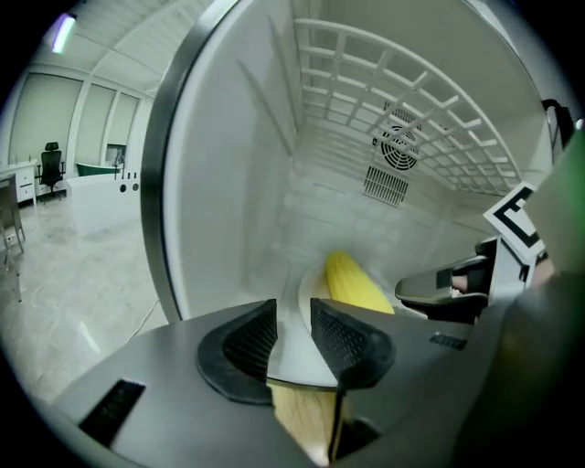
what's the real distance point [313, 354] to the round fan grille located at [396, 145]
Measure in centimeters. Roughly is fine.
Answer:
Approximately 30cm
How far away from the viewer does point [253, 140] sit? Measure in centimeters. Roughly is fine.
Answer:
Approximately 8cm
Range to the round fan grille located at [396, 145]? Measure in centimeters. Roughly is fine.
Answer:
Approximately 17cm
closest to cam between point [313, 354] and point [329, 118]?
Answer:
Point [313, 354]
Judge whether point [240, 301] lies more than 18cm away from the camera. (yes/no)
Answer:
No
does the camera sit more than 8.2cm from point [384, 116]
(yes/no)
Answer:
Yes
